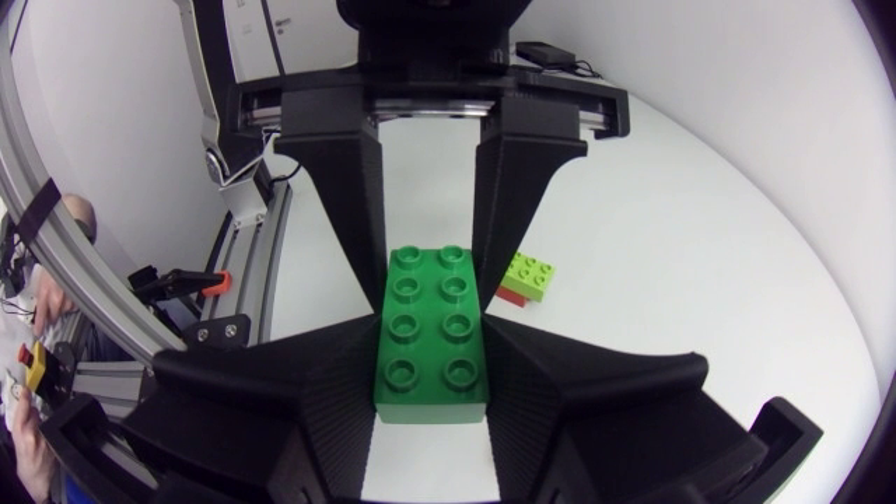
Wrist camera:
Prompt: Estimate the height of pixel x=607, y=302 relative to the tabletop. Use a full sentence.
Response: Relative to the tabletop, the height of pixel x=607, y=302 is 0.0 cm.

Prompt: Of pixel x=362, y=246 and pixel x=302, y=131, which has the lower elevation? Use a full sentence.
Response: The one that's lower is pixel x=362, y=246.

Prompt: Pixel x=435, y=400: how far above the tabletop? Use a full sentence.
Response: Relative to the tabletop, the height of pixel x=435, y=400 is 18.0 cm.

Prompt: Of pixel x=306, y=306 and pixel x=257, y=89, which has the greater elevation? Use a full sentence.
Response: The one that's higher is pixel x=257, y=89.

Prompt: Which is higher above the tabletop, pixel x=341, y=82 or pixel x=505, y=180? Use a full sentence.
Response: Of pixel x=341, y=82 and pixel x=505, y=180, pixel x=341, y=82 is higher.

